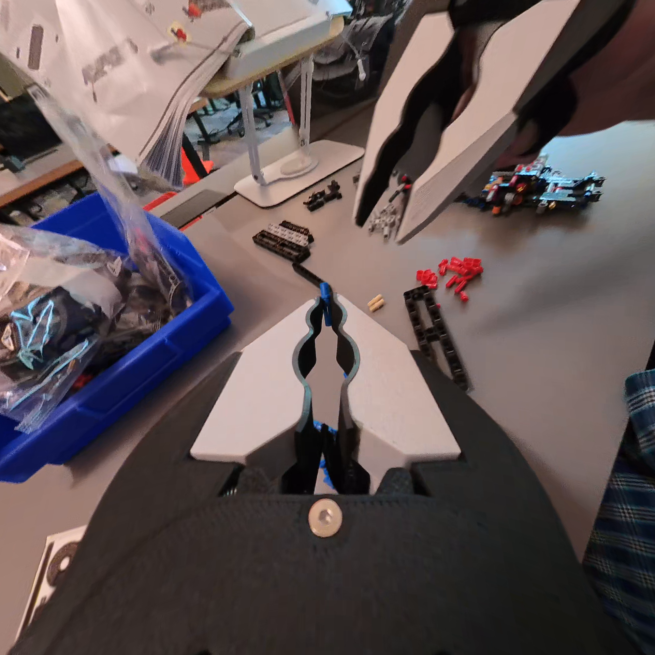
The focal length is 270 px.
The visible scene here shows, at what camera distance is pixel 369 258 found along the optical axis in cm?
31.6

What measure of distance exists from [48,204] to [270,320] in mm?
5140

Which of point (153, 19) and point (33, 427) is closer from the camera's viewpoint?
point (33, 427)

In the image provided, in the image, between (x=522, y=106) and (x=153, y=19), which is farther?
(x=153, y=19)

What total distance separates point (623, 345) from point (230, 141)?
4.594 meters

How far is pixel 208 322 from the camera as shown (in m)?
0.258

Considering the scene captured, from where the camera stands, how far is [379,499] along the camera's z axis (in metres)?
0.052

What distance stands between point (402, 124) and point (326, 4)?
0.493 m

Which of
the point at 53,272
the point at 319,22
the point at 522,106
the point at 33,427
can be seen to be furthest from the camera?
the point at 319,22

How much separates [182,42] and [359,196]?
1.114 feet

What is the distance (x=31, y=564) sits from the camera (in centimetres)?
19.2

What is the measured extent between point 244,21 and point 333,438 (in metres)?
0.462

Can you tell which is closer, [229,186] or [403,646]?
[403,646]

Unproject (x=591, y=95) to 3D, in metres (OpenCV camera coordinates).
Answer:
(0.144, -0.127, 0.150)

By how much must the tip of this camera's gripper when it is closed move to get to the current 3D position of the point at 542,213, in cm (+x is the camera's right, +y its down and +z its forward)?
(23.0, -10.7, 14.2)

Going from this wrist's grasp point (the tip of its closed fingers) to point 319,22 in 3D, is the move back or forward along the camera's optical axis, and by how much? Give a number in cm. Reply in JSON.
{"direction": "forward", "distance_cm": 24.2}

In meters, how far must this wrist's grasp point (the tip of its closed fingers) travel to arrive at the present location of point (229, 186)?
0.532

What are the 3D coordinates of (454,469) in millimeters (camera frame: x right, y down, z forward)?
(28, 31, 61)

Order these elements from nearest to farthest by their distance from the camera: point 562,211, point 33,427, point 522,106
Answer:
point 522,106
point 33,427
point 562,211

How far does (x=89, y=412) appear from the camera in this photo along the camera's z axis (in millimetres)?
213

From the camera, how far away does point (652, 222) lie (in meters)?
0.252

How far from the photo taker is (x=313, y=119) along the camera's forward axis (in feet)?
2.347

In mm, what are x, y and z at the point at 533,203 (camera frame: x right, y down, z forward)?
(223, -134, 297)

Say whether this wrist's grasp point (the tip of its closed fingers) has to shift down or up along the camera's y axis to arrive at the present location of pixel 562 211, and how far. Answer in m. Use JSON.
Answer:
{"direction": "up", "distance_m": 0.107}

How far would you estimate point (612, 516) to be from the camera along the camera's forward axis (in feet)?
0.634

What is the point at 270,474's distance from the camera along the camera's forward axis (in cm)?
7.0

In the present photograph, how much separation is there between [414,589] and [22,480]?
0.970 ft
